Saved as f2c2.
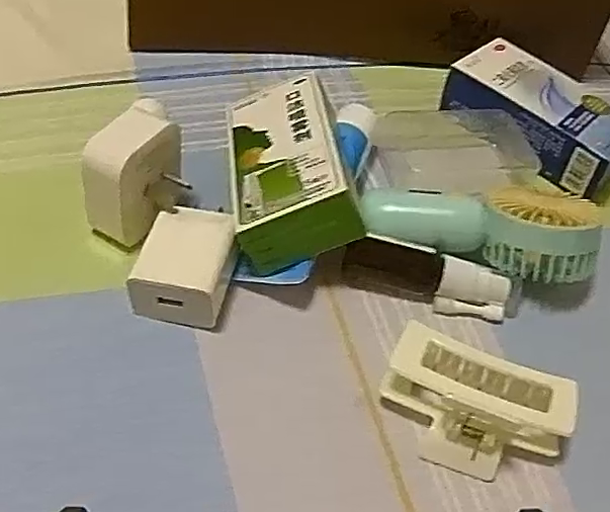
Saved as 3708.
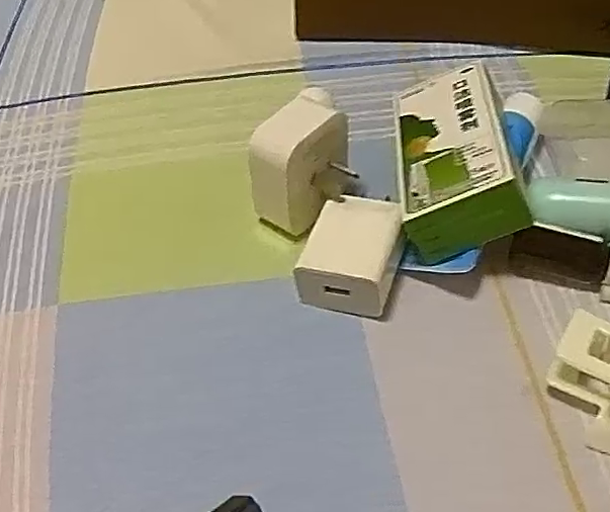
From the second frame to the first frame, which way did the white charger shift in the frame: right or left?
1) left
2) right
1

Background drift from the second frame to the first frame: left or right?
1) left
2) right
1

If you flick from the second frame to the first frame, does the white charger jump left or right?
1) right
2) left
2

